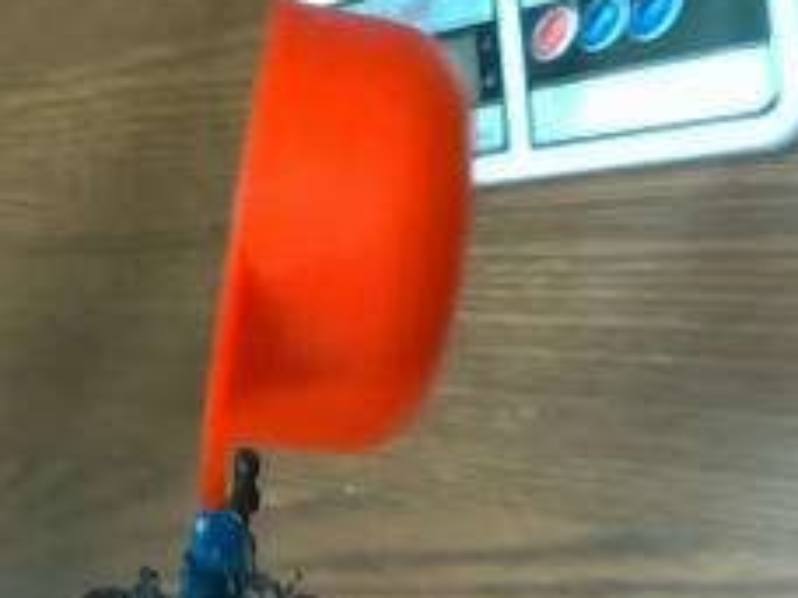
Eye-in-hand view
- Can you estimate how long the orange scoop is? (Unit: m) Digits only.
= 0.056
- Depth estimate for the orange scoop, please. (Unit: m) Digits only.
= 0.135
